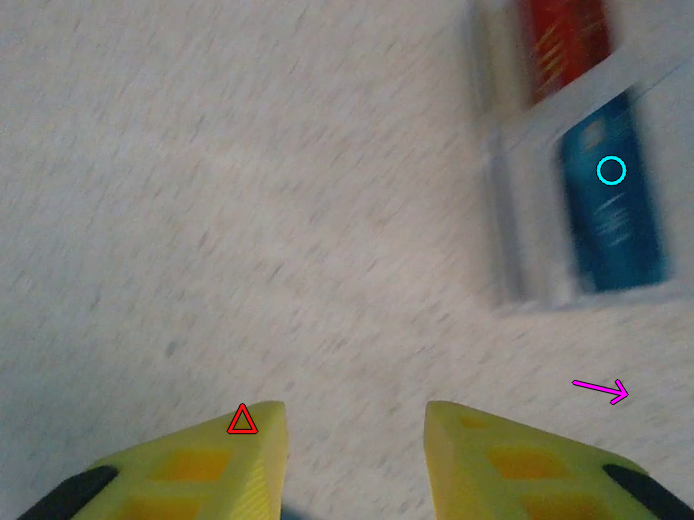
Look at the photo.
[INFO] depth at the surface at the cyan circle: 18.9 cm
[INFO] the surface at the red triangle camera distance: 8.2 cm
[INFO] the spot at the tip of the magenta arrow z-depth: 22.8 cm
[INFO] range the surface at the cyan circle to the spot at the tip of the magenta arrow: 12.4 cm
